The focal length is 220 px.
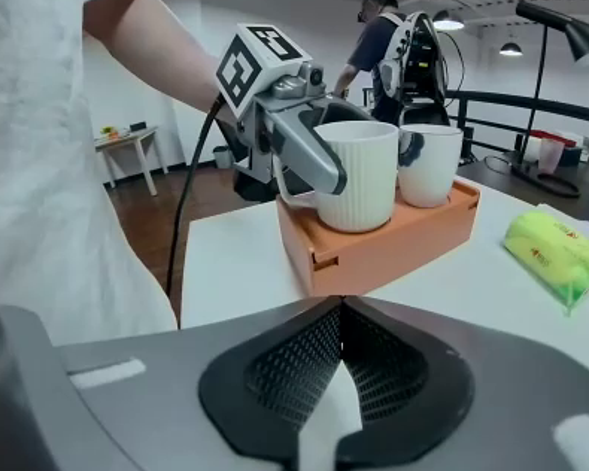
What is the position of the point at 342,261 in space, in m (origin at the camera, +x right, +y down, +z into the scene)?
(0.043, 0.025, 0.206)

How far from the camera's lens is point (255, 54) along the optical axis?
153mm

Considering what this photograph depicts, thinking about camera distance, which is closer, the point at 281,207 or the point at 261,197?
the point at 281,207

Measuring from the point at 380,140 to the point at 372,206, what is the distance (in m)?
0.06

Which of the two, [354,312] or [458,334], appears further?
[354,312]

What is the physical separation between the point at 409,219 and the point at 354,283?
90mm

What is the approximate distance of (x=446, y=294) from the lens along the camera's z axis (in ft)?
0.72

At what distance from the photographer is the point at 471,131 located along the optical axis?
3134 mm

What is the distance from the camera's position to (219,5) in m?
2.37

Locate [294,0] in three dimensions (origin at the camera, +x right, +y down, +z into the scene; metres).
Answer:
(-0.201, -3.802, 2.535)

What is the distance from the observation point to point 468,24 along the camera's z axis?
272.2 cm

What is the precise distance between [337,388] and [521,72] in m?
6.22

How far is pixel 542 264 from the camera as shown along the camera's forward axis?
6.97 inches

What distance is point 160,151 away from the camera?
10.815ft

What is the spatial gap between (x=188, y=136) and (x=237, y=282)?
11.906ft

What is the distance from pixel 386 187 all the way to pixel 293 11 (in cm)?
434.2

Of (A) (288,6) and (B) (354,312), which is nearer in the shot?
(B) (354,312)

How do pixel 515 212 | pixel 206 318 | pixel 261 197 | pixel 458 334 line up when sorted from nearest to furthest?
pixel 458 334 < pixel 206 318 < pixel 515 212 < pixel 261 197

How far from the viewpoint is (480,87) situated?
3.64m

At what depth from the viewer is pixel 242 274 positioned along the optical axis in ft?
0.99

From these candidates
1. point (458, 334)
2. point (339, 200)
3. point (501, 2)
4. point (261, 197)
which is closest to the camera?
point (458, 334)

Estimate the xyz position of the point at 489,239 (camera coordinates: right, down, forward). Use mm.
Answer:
(288, 19, 265)

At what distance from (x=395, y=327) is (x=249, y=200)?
4.519 ft
